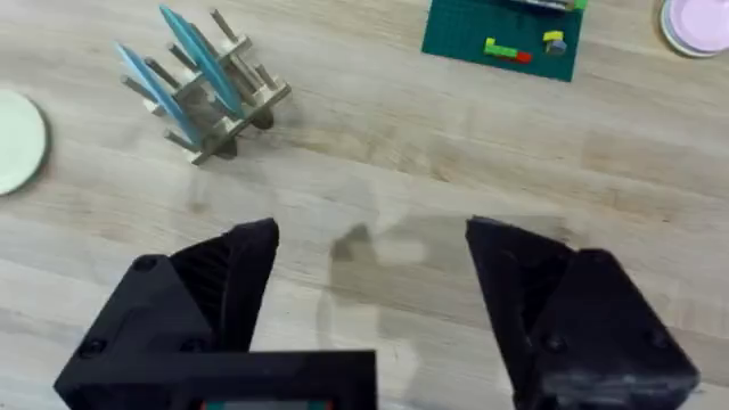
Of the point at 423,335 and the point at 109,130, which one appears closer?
the point at 423,335

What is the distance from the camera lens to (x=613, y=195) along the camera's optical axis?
0.427 m

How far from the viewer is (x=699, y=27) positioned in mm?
428

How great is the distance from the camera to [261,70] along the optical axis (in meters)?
0.381

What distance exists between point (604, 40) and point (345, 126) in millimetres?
292

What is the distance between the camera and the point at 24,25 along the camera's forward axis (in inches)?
17.94

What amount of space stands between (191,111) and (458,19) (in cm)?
30.1

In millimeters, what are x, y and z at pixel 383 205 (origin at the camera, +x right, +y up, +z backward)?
(14, -7, -430)

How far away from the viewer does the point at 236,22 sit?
453 mm

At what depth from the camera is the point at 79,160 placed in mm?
439

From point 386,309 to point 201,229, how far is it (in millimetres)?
207

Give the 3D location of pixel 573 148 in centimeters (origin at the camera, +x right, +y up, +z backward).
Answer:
(21.2, 5.3, -43.3)

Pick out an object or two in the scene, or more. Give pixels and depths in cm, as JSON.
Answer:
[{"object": "green baseplate", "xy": [499, 41], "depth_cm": 44.3}]

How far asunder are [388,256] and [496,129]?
17.4 centimetres

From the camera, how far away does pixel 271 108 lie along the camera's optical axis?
44.2 centimetres

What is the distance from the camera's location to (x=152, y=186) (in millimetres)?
435
